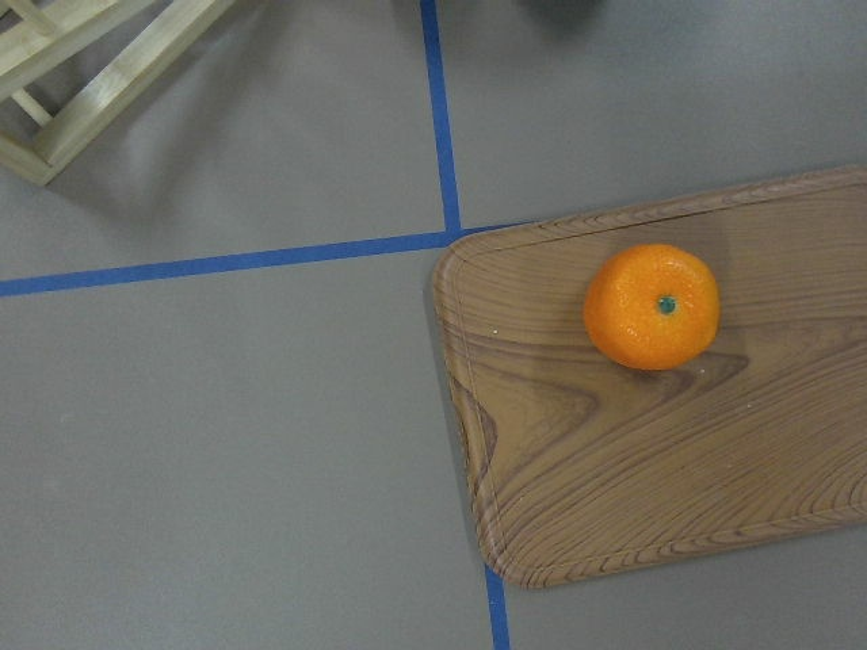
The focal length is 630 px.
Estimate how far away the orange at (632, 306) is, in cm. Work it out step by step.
Actual span ≈ 7.0 cm
Edge pixels: (584, 306), (718, 306)
Span in the image = 718 − 584 = 134 px
Depth = focal length × actual span ÷ span in the image = 630 × 7.0 ÷ 134 = 32.9 cm
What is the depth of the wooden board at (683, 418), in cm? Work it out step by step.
Actual span ≈ 21.3 cm
Edge pixels: (645, 206), (708, 553)
Span in the image = √((708 − 645)² + (553 − 206)²) = 353 px
Depth = focal length × actual span ÷ span in the image = 630 × 21.3 ÷ 353 = 38.0 cm
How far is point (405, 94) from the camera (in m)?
0.406
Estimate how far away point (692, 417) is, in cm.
38.2
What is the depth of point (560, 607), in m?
0.383
